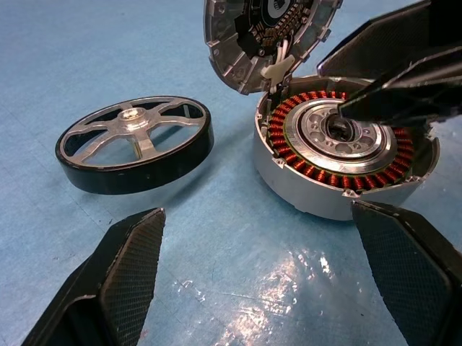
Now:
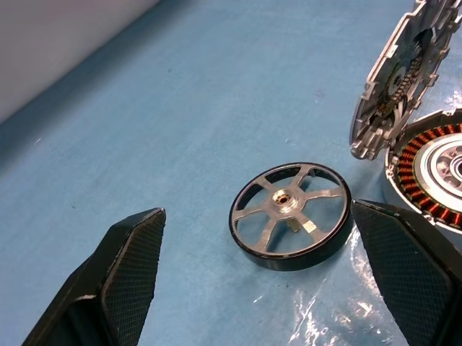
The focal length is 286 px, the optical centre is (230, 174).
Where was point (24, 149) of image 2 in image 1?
out of view
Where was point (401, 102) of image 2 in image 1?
[286, 41]
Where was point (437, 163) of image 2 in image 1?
[309, 118]
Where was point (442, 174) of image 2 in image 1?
[310, 128]
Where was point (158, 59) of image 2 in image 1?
out of view
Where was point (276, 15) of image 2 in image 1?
out of view
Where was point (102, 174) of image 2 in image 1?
out of view
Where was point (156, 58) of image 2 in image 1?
out of view
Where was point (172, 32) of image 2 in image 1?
out of view
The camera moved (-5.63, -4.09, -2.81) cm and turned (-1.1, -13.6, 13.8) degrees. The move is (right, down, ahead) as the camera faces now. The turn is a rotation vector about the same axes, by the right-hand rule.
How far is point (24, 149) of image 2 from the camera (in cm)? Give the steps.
Match in image 1: out of view, so can't triangulate
Estimated depth ≈ 38.7 cm
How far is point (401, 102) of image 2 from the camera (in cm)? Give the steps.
Match in image 1: (286, 41)
Lens distortion: small
Without the rotation = (286, 41) rotated by (1.1, 13.6, -13.8) degrees = (324, 7)
Parallax in y = 7 − 102 = -95 px
Pixels from centre = 7 − 174 = -167 px
Depth = (focal length × move down − pixels from centre × move ahead) / parallax = (286 × (-4.09) − (-167) × (-2.81)) / (-95) = (-1169.74 − 469.27) / (-95) = -1639.01 / (-95) = 17.3 cm
